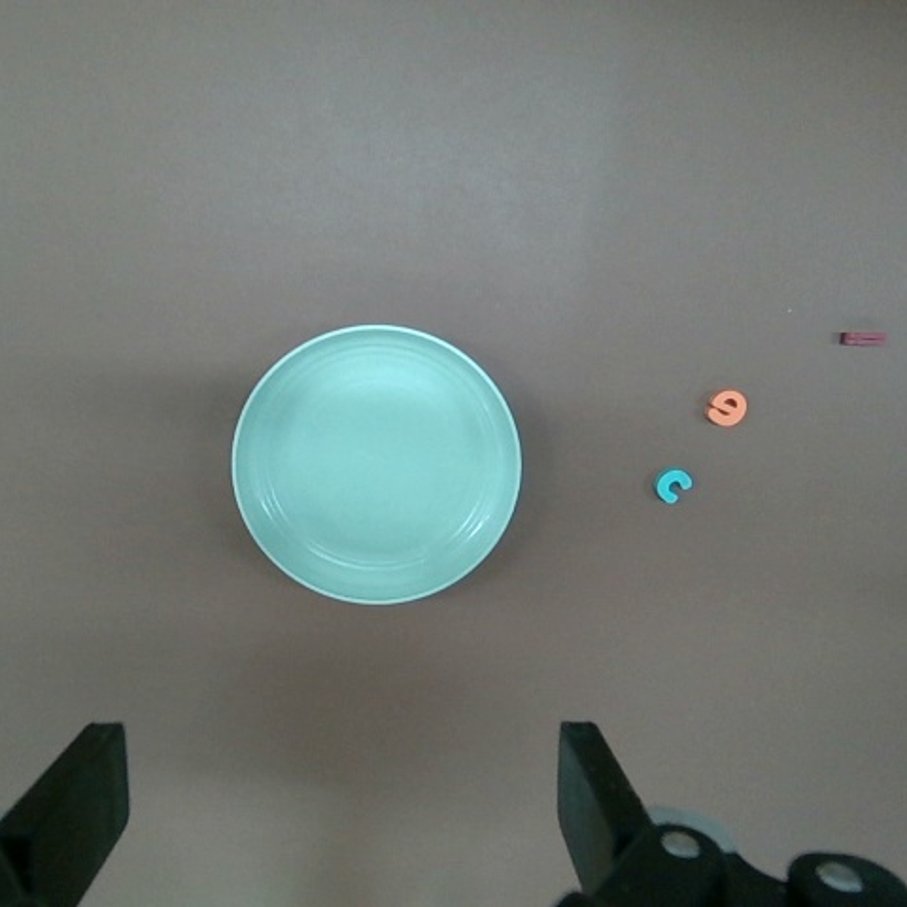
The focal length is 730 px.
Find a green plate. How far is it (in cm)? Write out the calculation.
Pixel: (375, 458)
Endpoints: (233, 464), (520, 464)
Size in the image = 520 - 233 = 287 px
True size ≈ 19.6 cm
Distance = focal length × true size / size in the image = 730 × 19.6 / 287 = 49.9 cm
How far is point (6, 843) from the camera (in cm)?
11.2
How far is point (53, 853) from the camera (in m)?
0.118
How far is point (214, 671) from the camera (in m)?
0.564
